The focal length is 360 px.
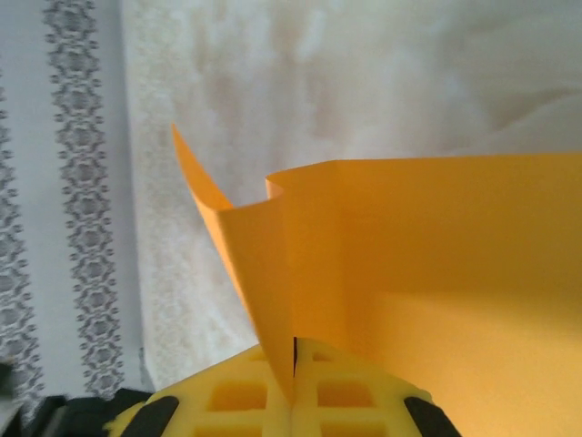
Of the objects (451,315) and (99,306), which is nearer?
(451,315)

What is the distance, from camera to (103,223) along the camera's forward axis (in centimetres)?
64.3

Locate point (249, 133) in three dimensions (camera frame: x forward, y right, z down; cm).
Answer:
(23.5, -2.7, -5.8)

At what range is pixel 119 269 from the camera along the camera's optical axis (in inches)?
26.56

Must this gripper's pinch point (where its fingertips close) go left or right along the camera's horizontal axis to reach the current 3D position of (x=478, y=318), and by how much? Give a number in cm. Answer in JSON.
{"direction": "right", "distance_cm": 5.8}

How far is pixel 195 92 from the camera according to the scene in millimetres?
313

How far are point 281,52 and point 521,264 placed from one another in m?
0.158

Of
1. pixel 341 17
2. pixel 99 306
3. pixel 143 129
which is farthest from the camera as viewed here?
pixel 99 306

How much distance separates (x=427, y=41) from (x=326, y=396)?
11.5 cm

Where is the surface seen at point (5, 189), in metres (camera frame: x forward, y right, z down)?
(0.558, -0.452, -0.051)

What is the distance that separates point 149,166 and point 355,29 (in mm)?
411

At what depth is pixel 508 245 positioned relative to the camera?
4.03 inches

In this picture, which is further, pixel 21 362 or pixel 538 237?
pixel 21 362

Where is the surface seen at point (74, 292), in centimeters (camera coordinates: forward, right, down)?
(64.2, -39.3, 12.7)

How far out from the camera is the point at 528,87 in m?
0.097

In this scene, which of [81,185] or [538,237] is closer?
[538,237]

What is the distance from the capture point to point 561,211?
9.2 cm

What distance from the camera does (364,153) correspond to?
0.151 metres

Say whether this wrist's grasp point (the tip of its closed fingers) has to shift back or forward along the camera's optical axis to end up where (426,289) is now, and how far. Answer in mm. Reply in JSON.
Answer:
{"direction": "forward", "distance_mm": 30}

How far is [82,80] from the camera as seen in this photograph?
1.913ft

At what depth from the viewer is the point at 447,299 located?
11.8 cm

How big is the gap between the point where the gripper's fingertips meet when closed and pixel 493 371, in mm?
65

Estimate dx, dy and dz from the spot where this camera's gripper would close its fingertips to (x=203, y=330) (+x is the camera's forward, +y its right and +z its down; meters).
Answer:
(0.267, -0.089, 0.073)

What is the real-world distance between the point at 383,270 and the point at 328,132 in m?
0.071

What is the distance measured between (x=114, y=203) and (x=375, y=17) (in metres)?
0.621

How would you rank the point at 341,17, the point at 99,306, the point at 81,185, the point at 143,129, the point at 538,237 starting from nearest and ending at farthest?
the point at 538,237 → the point at 341,17 → the point at 143,129 → the point at 81,185 → the point at 99,306

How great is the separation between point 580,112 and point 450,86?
0.038 meters
